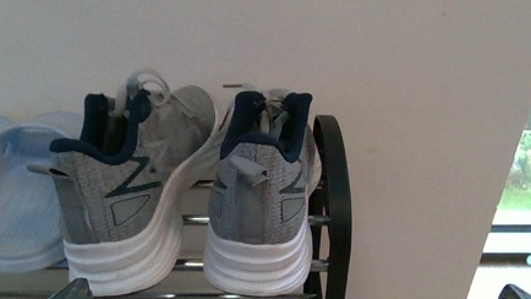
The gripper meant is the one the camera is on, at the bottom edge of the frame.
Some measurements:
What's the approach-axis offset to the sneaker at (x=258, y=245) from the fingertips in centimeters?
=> 20.4
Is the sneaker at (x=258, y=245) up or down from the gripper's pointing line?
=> down
